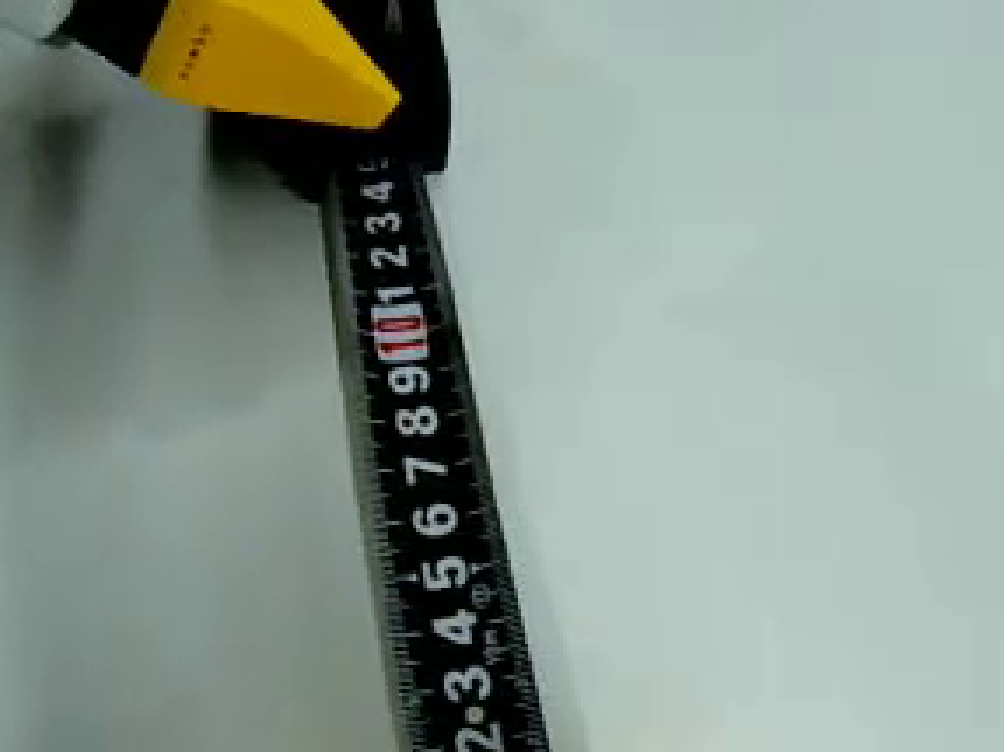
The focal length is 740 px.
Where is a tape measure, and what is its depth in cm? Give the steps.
Location: (463, 669)
Edges: (369, 527), (496, 500)
Size in the image = sqrt((496 - 369)^2 + (527 - 500)^2) = 130 px
True size: about 2.2 cm
Distance = focal length * true size / size in the image = 740 * 2.2 / 130 = 12.5 cm
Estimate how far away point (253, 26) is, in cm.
11.4
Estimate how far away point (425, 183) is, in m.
0.164
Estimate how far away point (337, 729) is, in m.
0.135
